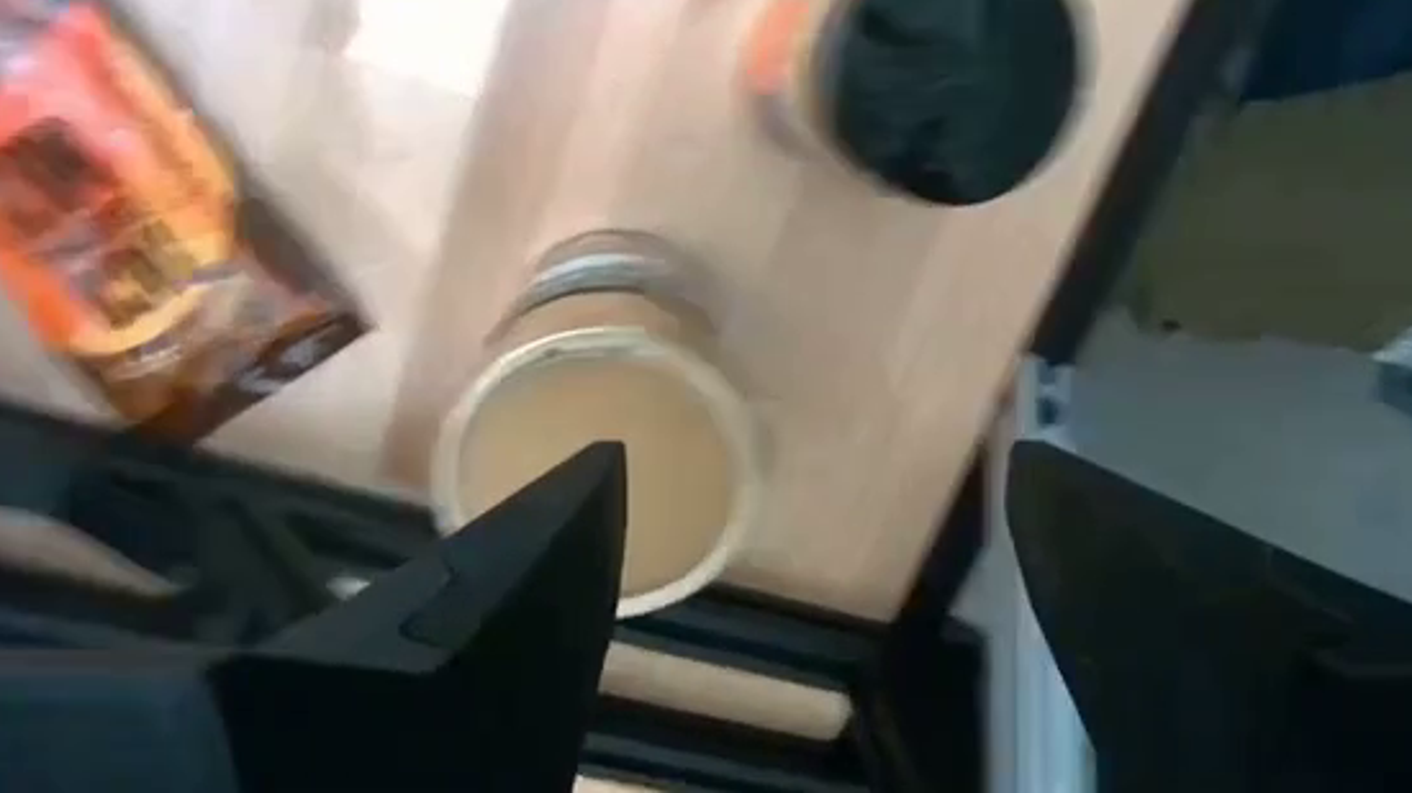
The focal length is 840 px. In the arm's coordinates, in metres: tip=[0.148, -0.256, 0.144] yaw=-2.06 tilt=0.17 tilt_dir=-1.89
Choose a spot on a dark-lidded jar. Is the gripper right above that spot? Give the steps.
Dark-lidded jar: pixel (948, 60)
Spot straight below the gripper: (683, 248)
Gap right in the image ≈ 0.032 m
Gap up in the image ≈ 0.053 m
Image right, in the arm's axes = (cos(yaw), sin(yaw)) = (cos(-2.06), sin(-2.06)) = (-0.470, -0.883)
Image up, in the arm's axes = (-sin(yaw), cos(yaw)) = (0.883, -0.470)
Move = gap right · image right + gap up · image up = 0.032 · (-0.470, -0.883) + 0.053 · (0.883, -0.470) = (0.032, -0.053) m
Goal = tip + move = (0.148, -0.256) + (0.032, -0.053) = (0.180, -0.309) m
Length of the move = √(0.032² + (-0.053)²) = 0.062 m
Lined up (within 0.02 m)? 0.062 ≥ 0.02, so no
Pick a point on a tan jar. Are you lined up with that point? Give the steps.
Tan jar: pixel (673, 450)
Spot straight below the gripper: (683, 248)
Gap right in the image ≈ -0.014 m
Gap up in the image ≈ -0.014 m
Image right, in the arm's axes = (cos(yaw), sin(yaw)) = (cos(-2.06), sin(-2.06)) = (-0.470, -0.883)
Image up, in the arm's axes = (-sin(yaw), cos(yaw)) = (0.883, -0.470)
Move = gap right · image right + gap up · image up = -0.014 · (-0.470, -0.883) + (-0.014) · (0.883, -0.470) = (-0.006, 0.019) m
Goal = tip + move = (0.148, -0.256) + (-0.006, 0.019) = (0.142, -0.237) m
Length of the move = √((-0.006)² + 0.019²) = 0.01992 m
Lined up (within 0.02 m)? 0.01992 < 0.02, so yes
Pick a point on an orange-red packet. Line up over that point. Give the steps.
Orange-red packet: pixel (127, 193)
Spot straight below the gripper: (683, 248)
Gap right in the image ≈ -0.148 m
Gap up in the image ≈ 0.022 m
Image right, in the arm's axes = (cos(yaw), sin(yaw)) = (cos(-2.06), sin(-2.06)) = (-0.470, -0.883)
Image up, in the arm's axes = (-sin(yaw), cos(yaw)) = (0.883, -0.470)
Move = gap right · image right + gap up · image up = -0.148 · (-0.470, -0.883) + 0.022 · (0.883, -0.470) = (0.089, 0.120) m
Goal = tip + move = (0.148, -0.256) + (0.089, 0.120) = (0.237, -0.136) m
Length of the move = √(0.089² + 0.120²) = 0.149 m
Lined up before moving (within 0.02 m)? 0.149 ≥ 0.02, so no
